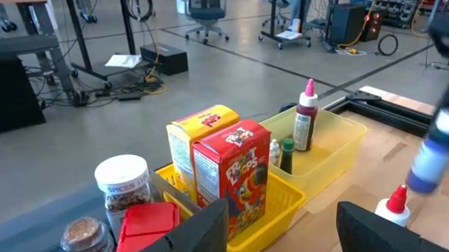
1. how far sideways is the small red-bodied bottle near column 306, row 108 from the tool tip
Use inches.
From here, 2.6 in to the right.
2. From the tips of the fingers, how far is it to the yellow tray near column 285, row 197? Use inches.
Around 9.2 in to the yellow tray near column 285, row 197.
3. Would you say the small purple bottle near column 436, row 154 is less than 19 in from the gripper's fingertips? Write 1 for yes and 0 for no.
1
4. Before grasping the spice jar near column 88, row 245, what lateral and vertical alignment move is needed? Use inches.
6.3 in to the left and 4.0 in down, then it's aligned.
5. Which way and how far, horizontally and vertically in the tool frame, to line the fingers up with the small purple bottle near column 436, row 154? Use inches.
The in-plane displacement from the gripper axis to the small purple bottle near column 436, row 154 amounts to 7.0 in to the right and 1.6 in down.
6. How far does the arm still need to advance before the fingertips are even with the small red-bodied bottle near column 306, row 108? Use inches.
Approx. 14.1 in.
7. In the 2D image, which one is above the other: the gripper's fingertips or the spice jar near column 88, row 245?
In the 2D image, the gripper's fingertips are above the spice jar near column 88, row 245.
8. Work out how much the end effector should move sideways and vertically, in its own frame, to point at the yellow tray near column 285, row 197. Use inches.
To line the gripper up with the yellow tray near column 285, row 197 in its own frame, it should move 0.9 in to the right and 4.0 in down.
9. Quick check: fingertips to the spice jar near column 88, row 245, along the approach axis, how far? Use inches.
4.6 in from the fingertips.
